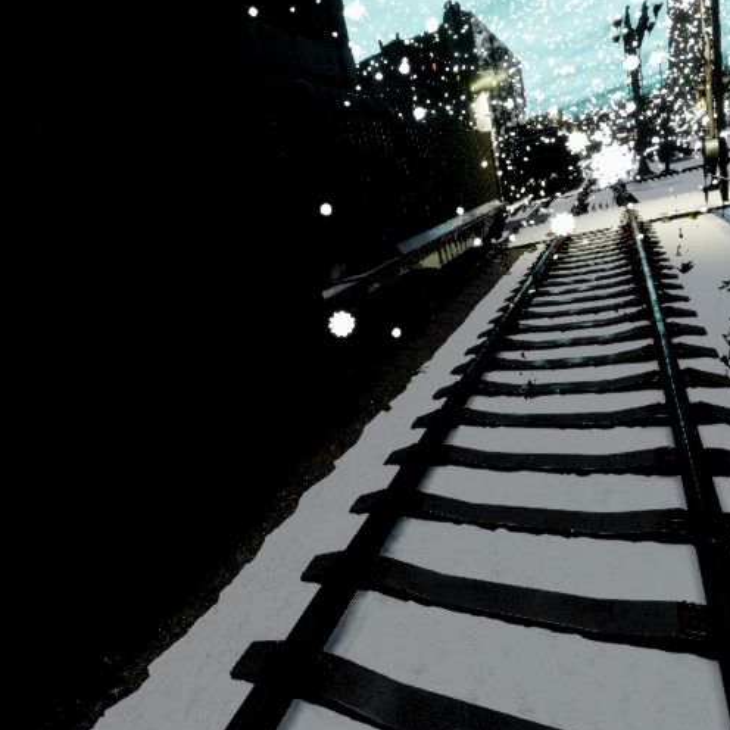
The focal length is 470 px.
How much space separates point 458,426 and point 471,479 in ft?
3.26

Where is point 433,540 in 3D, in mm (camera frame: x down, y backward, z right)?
(1304, -3574, 511)

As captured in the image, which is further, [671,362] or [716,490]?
[671,362]

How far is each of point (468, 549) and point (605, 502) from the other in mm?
1061

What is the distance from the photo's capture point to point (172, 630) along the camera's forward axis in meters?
3.53

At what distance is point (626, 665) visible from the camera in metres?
2.41

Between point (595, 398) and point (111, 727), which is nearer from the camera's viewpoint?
point (111, 727)

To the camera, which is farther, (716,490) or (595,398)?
(595,398)

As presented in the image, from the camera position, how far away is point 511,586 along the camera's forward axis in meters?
2.96

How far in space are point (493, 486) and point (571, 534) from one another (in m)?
0.82

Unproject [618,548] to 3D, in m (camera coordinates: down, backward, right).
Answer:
(1.16, -3.08, 1.62)

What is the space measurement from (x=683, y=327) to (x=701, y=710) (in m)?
4.92

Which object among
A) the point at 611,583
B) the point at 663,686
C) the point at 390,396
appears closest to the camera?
the point at 663,686

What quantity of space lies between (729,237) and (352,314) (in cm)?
886

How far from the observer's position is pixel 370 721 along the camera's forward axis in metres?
2.41

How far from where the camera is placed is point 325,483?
4.94 metres

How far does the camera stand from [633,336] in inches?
241

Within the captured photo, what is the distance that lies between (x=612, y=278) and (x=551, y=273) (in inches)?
79.4

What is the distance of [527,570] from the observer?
3116mm

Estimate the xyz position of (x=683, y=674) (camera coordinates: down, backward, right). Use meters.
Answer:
(1.45, -2.29, 1.50)

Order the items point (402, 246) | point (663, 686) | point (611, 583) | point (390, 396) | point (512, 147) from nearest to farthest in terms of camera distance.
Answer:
1. point (663, 686)
2. point (611, 583)
3. point (390, 396)
4. point (402, 246)
5. point (512, 147)

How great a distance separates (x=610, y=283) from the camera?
8929 mm

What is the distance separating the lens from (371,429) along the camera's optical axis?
19.4ft
